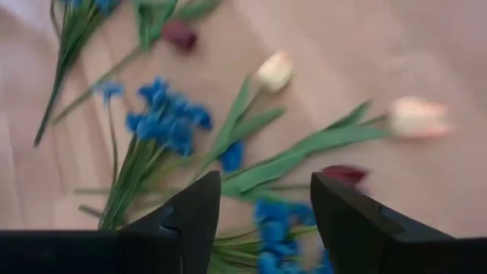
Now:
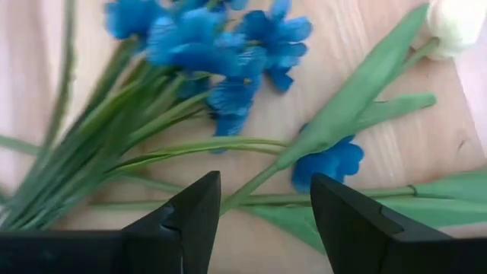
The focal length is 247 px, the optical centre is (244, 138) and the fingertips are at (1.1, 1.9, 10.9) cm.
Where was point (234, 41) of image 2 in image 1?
[171, 119]
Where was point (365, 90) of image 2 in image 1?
[235, 116]
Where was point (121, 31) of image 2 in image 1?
[132, 130]
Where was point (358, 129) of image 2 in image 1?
[237, 137]
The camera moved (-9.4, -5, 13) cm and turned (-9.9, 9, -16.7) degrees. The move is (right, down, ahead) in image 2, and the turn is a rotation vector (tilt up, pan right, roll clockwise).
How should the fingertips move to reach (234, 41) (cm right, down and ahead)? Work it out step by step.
In image 1: (171, 119)
Lens distortion: small
With the camera's turn undone = (171, 119) rotated by (9.9, -9, 16.7) degrees = (139, 44)
Parallax in x = 139 − 234 = -95 px
Pixels from centre = 139 − 244 = -105 px
Depth = (focal length × move right − pixels from centre × move ahead) ÷ parallax = (247 × (-9.4) − (-105) × 13) ÷ (-95) = (-2321.8 − (-1365)) ÷ (-95) = -956.8 ÷ (-95) = 10.1 cm
Right of the camera = (x − centre x) × depth ÷ focal length = (234 − 244) × 10.1 ÷ 247 = -0.4 cm
Down from the camera = (y − centre y) × depth ÷ focal length = (41 − 138) × 10.1 ÷ 247 = -4.0 cm
From the fingertips = (right, down, depth) − fingertips = (-0.4, -4.0, 10.1) − (1.1, 1.9, 10.9) = (-1.5, -5.9, -0.8) cm
Is that point where the fingertips would close? no
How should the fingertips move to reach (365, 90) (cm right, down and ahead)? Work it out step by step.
In image 1: (235, 116)
Lens distortion: small
With the camera's turn undone = (235, 116) rotated by (9.9, -9, 16.7) degrees = (209, 64)
Parallax in x = 209 − 365 = -156 px
Pixels from centre = 209 − 244 = -35 px
Depth = (focal length × move right − pixels from centre × move ahead) ÷ parallax = (247 × (-9.4) − (-35) × 13) ÷ (-156) = (-2321.8 − (-455)) ÷ (-156) = -1866.8 ÷ (-156) = 12.0 cm
Right of the camera = (x − centre x) × depth ÷ focal length = (365 − 244) × 12.0 ÷ 247 = 5.9 cm
Down from the camera = (y − centre y) × depth ÷ focal length = (90 − 138) × 12.0 ÷ 247 = -2.3 cm
From the fingertips = (right, down, depth) − fingertips = (5.9, -2.3, 12.0) − (1.1, 1.9, 10.9) = (4.8, -4.2, 1.1) cm
Is that point where the fingertips would close? no
